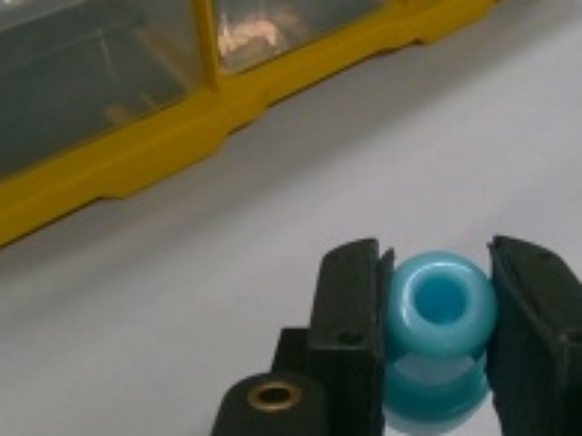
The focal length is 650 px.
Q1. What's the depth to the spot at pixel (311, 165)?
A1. About 0.306 meters

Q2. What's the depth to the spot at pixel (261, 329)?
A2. About 0.249 meters

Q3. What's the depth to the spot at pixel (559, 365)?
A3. About 0.070 meters

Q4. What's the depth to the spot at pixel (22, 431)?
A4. About 0.225 meters

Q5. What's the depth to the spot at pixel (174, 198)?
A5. About 0.293 meters

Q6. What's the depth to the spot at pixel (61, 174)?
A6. About 0.269 meters

